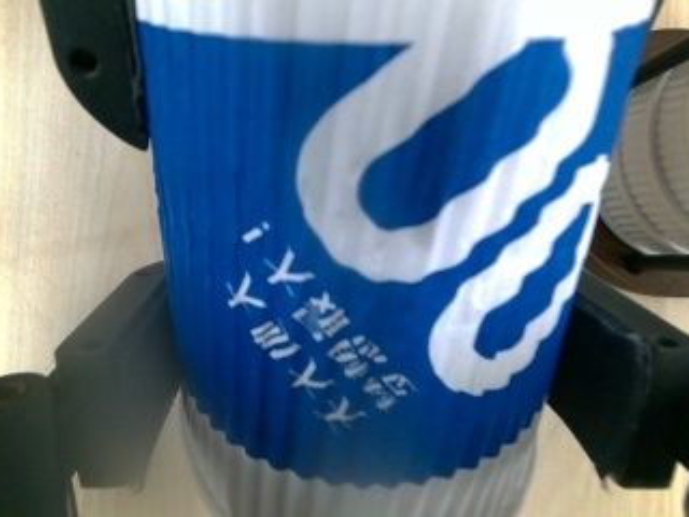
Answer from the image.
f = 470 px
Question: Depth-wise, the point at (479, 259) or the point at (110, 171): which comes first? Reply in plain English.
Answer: Weighing the point at (479, 259) against the point at (110, 171) for camera distance, the nearer is the point at (479, 259).

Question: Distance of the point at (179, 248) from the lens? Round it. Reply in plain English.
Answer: The depth of the point at (179, 248) is 5 cm.

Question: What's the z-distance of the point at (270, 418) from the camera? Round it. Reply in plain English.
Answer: The distance from the camera to the point at (270, 418) is 5 cm.

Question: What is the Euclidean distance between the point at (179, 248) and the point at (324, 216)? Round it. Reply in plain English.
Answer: Going straight from the point at (179, 248) to the point at (324, 216) covers 2 cm.

